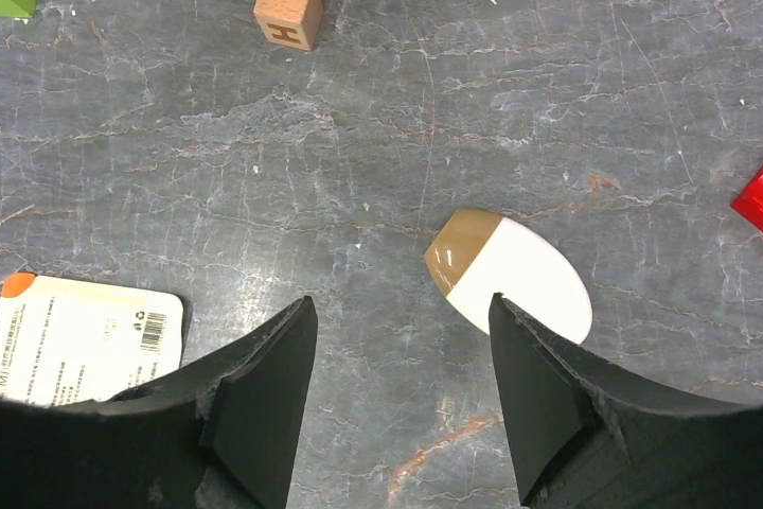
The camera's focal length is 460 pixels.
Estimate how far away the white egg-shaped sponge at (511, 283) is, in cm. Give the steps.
Real span ~ 9.9 cm
Endpoints: (441, 231), (584, 338)
Span in pixels = sqrt((584 - 441)**2 + (338 - 231)**2) = 179 px
Depth = focal length * real span / span in pixels = 460 * 9.9 / 179 = 25.4 cm
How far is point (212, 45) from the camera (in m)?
0.294
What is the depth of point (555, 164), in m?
0.281
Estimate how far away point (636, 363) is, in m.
0.265
